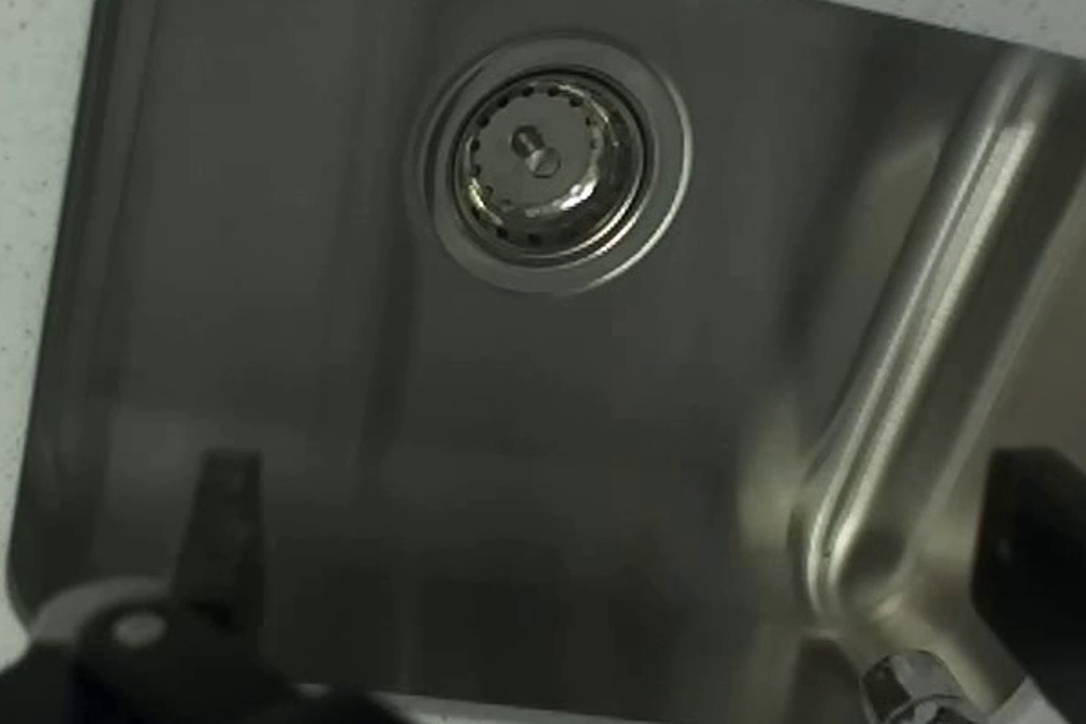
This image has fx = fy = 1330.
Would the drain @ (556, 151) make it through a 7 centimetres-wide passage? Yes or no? no
